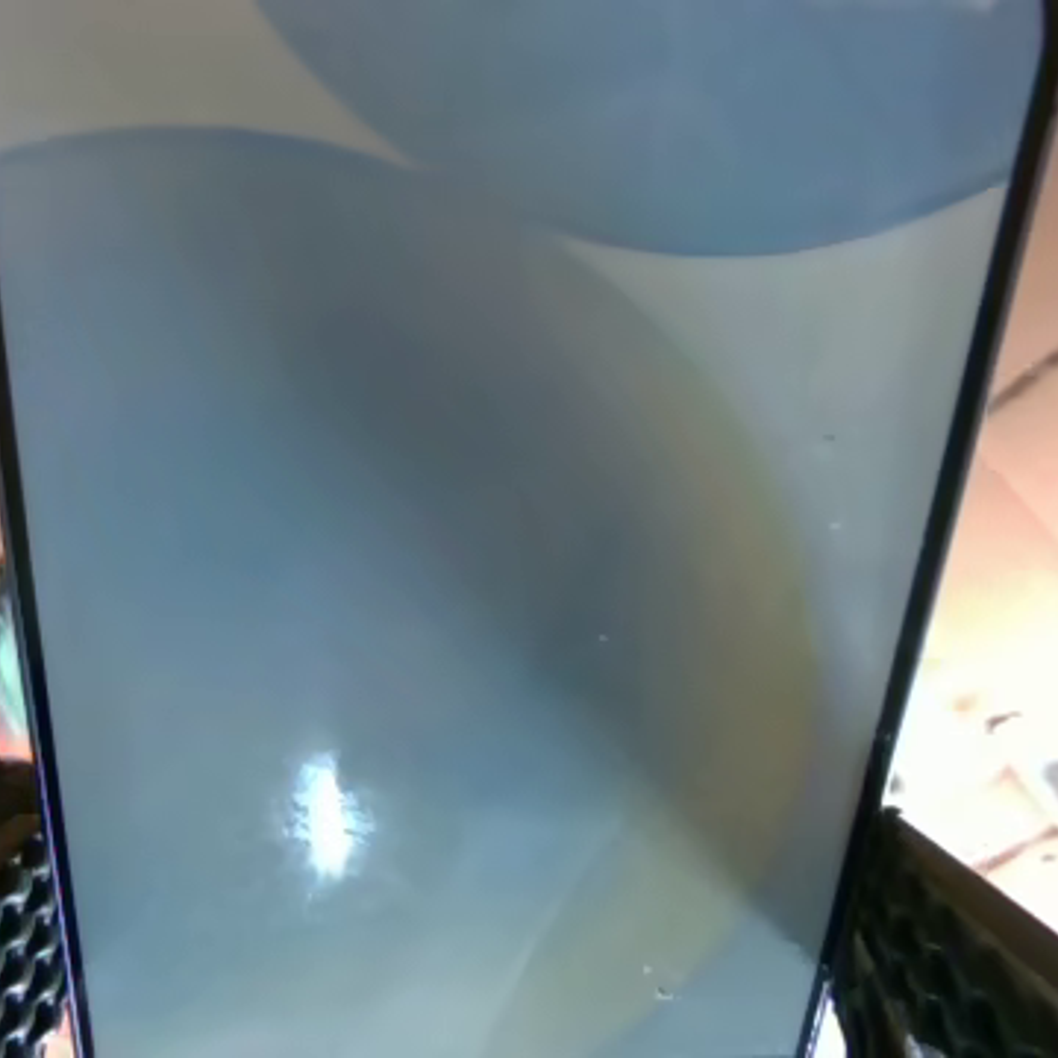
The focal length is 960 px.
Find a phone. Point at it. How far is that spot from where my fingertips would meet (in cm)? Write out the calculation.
Where the fingertips would meet: pixel (416, 868), depth ≈ 9.5 cm
Phone: pixel (492, 292), depth ≈ 6.8 cm
Ahead = object depth − fingertip depth = 6.8 − 9.5 = -2.7 cm
Right of the fingertips ≈ 0.6 cm
Down from the fingertips ≈ -5.1 cm
Distance = √(ahead² + right² + down²) = √((-2.7)² + 0.6² + (-5.1)²) = 5.8 cm
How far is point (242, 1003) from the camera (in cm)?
9.1
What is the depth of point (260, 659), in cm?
7.8
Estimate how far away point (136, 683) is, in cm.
7.9
